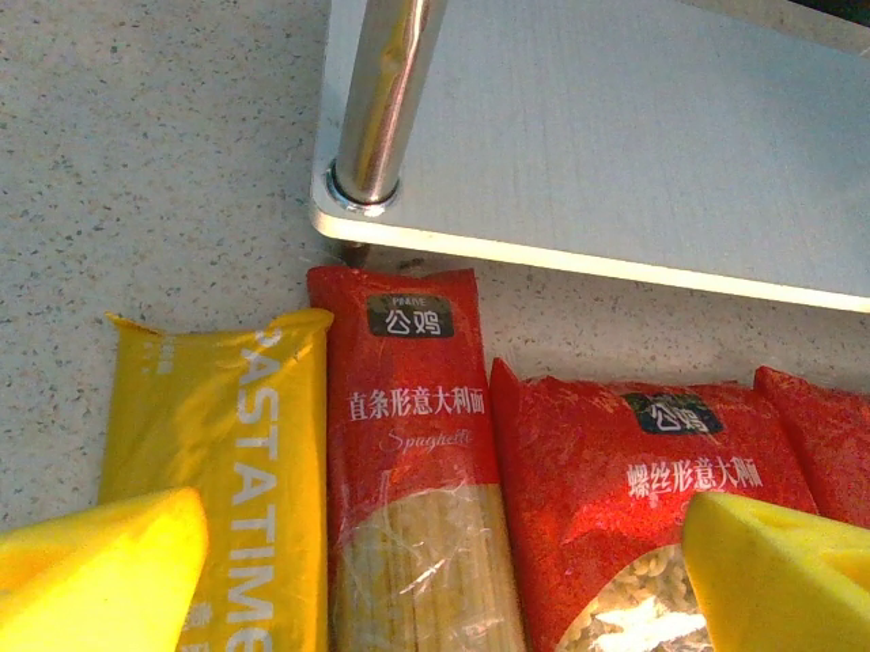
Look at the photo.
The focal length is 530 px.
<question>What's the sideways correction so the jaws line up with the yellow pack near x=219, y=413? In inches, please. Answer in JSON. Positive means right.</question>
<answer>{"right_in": -3.4}</answer>
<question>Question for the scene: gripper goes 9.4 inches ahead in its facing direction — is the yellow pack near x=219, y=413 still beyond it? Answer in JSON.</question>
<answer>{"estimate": false}</answer>
